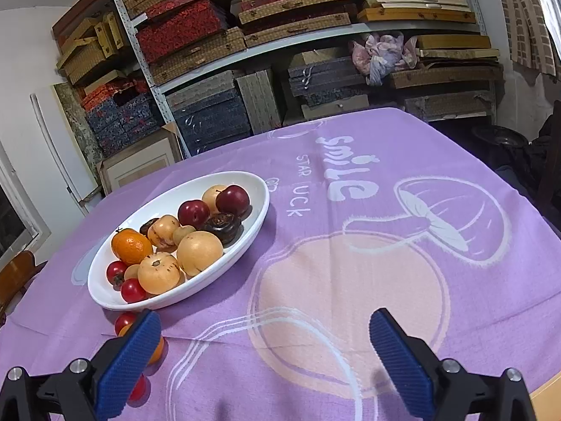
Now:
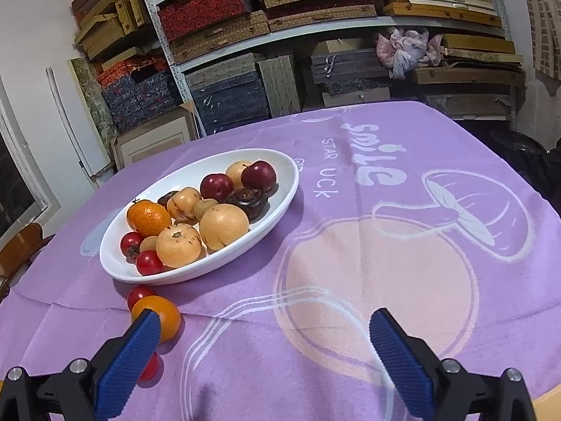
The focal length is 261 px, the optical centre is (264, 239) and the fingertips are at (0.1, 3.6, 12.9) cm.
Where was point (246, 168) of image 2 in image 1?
[219, 193]
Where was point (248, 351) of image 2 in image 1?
[225, 370]
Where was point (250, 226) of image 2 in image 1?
[224, 250]
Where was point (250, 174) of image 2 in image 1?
[224, 198]
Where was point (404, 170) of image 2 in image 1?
[377, 182]
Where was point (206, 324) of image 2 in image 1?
[187, 346]
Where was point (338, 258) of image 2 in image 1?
[308, 277]
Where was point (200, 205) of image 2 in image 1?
[178, 232]
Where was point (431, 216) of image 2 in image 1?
[402, 227]
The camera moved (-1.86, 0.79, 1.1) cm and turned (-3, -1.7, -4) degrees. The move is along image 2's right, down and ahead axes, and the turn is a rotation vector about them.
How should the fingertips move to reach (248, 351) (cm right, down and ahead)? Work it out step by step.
In image 1: (225, 370)
Lens distortion: too large to triangulate
Depth ≈ 16.5 cm
Right of the camera ≈ -1.1 cm
Down from the camera ≈ 7.5 cm
From the fingertips = (right, down, depth) - fingertips = (-1.1, 7.5, 16.5) - (0.1, 3.6, 12.9) = (-1.2, 3.9, 3.6) cm
Would closing now pinch that exact spot? no
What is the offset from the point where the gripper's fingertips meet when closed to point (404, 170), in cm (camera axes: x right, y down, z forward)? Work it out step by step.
In image 1: (377, 182)
Lens distortion: too large to triangulate
Depth ≈ 28.0 cm
Right of the camera ≈ 17.4 cm
Down from the camera ≈ -8.5 cm
From the fingertips = (right, down, depth) - fingertips = (17.4, -8.5, 28.0) - (0.1, 3.6, 12.9) = (17.3, -12.1, 15.1) cm
Would closing now pinch that exact spot? no
